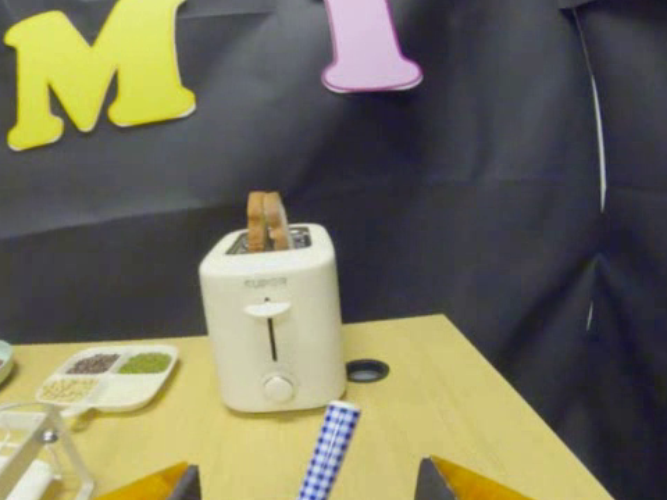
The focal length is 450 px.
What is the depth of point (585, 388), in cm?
73.4
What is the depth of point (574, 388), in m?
0.778
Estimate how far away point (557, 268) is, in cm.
70.3
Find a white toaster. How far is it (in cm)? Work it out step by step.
Position in the image: (271, 297)
Endpoints: (207, 327), (340, 312)
Apparent span = √((340 − 207)² + (327 − 312)²) = 134 px
True span ≈ 11.3 cm
Distance = focal length × true span ÷ apparent span = 450 × 11.3 ÷ 134 = 37.9 cm
